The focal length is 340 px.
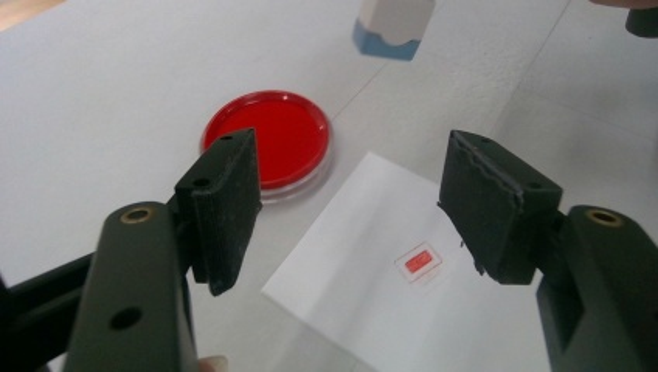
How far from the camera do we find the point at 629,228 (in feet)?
0.225

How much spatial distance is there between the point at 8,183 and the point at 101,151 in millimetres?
53

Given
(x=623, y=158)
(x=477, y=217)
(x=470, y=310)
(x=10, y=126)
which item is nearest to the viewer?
(x=477, y=217)

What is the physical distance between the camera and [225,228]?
0.264 feet

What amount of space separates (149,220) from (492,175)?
82mm

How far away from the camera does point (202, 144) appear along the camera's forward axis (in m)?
0.198

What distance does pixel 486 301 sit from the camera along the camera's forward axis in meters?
0.161

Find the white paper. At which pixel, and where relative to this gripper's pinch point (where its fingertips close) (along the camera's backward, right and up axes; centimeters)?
[388, 303], offset (-5.3, 2.4, -6.1)

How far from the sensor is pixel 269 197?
0.194 meters

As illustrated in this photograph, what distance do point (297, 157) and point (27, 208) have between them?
6.22 inches

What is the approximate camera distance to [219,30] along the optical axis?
0.944ft

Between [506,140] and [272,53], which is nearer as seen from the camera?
[506,140]

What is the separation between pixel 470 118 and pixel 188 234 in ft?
0.673

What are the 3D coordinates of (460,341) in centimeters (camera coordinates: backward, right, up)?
(-15.1, 5.9, -7.0)

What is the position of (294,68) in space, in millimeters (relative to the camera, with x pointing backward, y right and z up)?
(-257, -27, 90)

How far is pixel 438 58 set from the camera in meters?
0.263

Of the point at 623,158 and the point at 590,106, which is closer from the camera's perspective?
the point at 623,158

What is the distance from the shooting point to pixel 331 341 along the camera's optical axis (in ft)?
0.497
